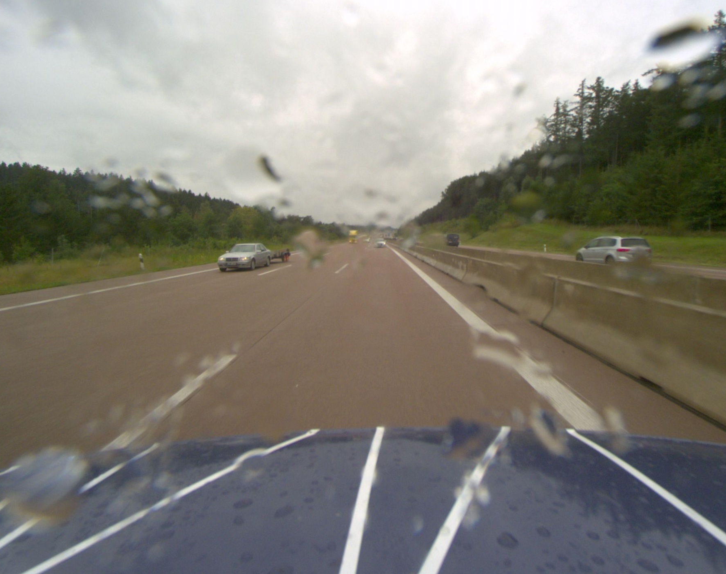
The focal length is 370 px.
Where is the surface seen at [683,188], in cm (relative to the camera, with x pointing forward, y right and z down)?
(4104, 3816, -1163)

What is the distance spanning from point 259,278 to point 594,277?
13.0m

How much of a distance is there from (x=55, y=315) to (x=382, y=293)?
8.13 m

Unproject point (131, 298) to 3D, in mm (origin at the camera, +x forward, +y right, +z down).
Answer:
(12012, -7109, 274)

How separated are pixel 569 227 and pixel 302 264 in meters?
59.1

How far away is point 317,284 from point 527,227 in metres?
74.2

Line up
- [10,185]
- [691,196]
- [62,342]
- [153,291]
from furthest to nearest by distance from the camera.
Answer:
[10,185] → [691,196] → [153,291] → [62,342]

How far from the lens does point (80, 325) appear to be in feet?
27.4

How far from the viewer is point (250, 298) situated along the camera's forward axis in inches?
441

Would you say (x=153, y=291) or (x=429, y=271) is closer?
(x=153, y=291)

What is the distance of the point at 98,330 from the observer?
7.71m

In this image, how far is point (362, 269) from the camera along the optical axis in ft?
62.8

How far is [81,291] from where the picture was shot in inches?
561

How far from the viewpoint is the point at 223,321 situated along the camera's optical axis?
8.12 m

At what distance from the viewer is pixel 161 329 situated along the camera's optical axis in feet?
25.1

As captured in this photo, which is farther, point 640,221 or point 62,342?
point 640,221

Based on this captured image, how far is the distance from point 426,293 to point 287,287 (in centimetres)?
524

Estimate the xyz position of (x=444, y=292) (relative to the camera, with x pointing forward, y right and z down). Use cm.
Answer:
(1088, 242, 11)

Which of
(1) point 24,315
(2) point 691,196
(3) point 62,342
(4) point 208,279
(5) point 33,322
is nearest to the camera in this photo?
(3) point 62,342

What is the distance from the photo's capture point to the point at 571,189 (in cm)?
6972

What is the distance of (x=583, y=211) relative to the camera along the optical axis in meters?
63.7

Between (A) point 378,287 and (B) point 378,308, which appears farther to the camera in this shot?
(A) point 378,287

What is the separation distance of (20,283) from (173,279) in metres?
9.17
